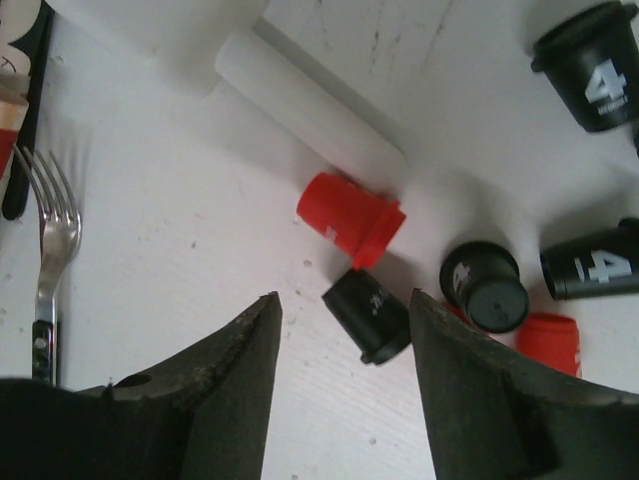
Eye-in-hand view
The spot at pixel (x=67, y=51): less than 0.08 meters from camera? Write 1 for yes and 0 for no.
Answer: 0
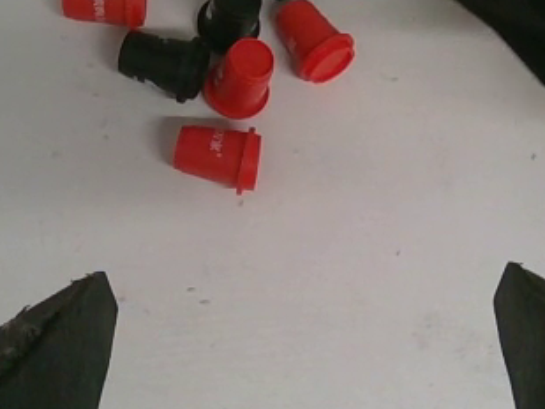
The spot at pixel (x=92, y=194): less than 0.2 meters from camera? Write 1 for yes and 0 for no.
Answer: 0
